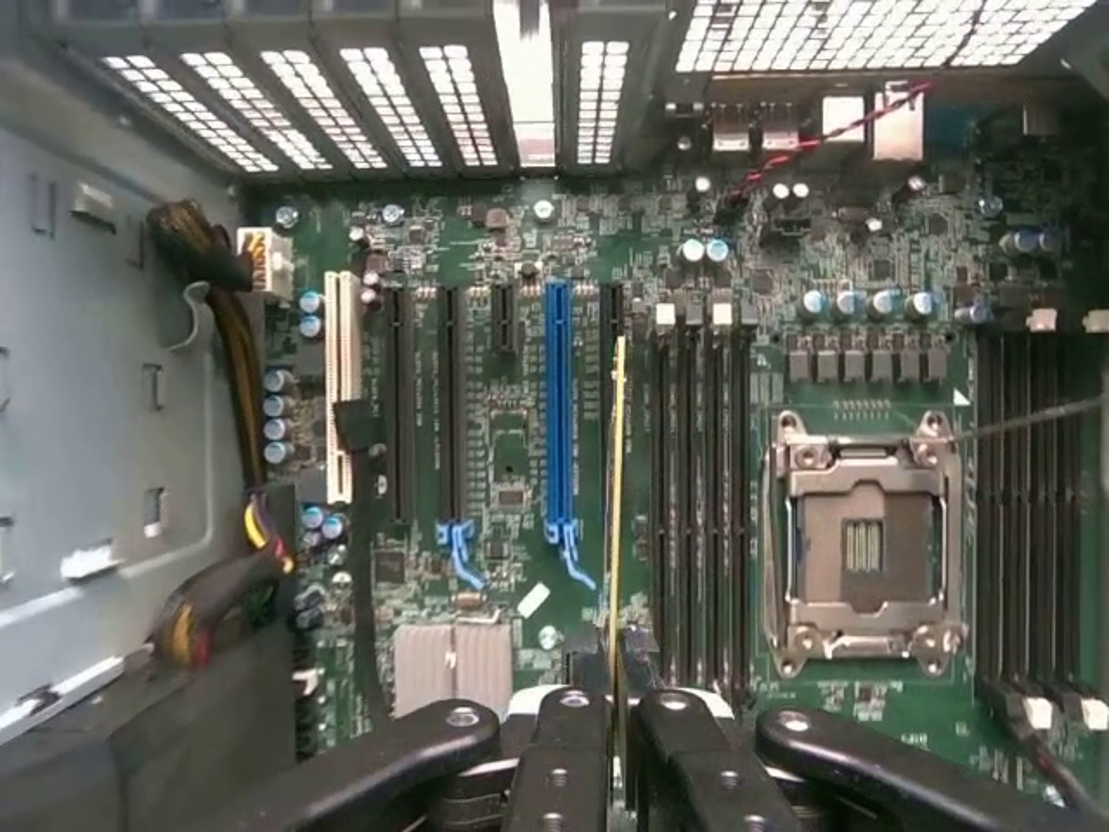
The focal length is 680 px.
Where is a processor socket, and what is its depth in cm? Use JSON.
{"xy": [863, 541], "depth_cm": 26.0}
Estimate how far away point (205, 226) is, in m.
0.200
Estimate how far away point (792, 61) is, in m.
0.218
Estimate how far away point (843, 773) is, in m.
0.091
